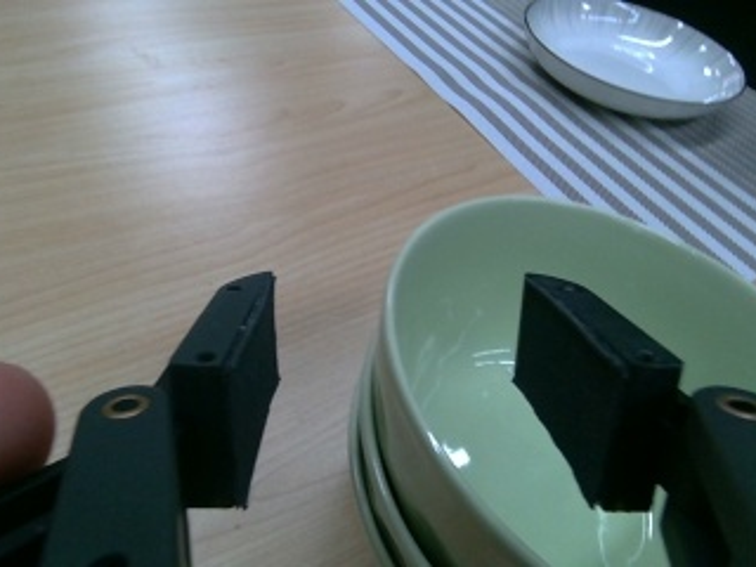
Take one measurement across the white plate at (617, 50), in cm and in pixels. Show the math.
Physical size ≈ 17.2 cm
Edge pixels: (527, 28), (740, 92)
Size in pixels = sqrt((740 - 527)^2 + (92 - 28)^2) = 222 px
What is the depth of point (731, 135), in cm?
40.6
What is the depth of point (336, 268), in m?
0.26
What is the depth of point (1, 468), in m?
0.07
